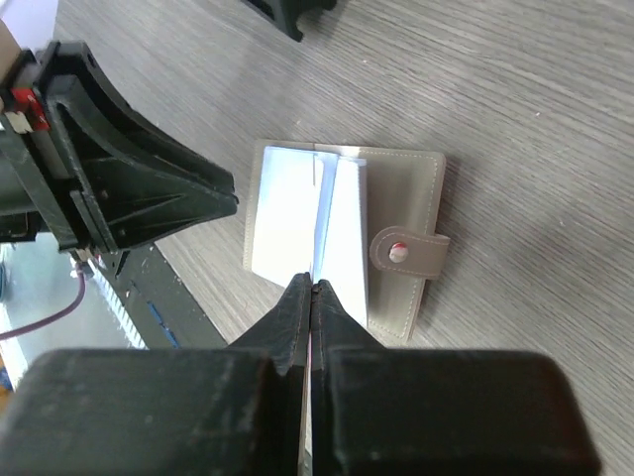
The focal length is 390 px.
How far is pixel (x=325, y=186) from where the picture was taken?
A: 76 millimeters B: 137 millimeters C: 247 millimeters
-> C
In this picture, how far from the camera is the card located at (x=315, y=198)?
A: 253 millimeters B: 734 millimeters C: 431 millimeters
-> A
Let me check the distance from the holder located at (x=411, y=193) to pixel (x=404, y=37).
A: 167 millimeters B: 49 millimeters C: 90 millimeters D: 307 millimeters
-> C
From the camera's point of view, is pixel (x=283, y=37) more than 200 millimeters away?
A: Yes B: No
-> A
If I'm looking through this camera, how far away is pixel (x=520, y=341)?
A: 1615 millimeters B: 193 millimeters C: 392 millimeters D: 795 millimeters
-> B
